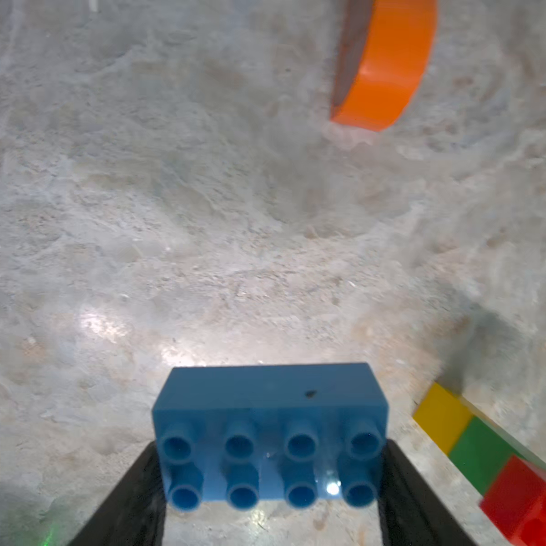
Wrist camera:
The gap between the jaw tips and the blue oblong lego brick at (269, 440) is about 0.017 metres.
